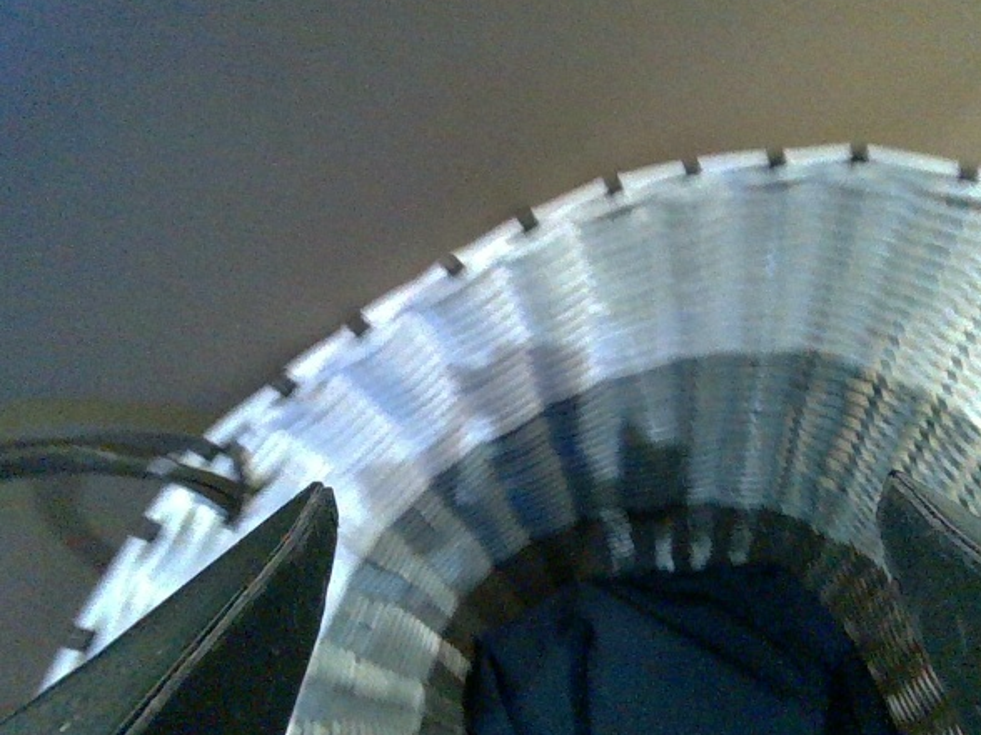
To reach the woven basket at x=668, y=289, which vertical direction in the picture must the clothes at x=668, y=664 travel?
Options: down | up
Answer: up
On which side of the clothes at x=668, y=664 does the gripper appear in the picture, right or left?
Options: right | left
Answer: left
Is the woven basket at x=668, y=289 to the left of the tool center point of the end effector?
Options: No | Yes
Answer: No
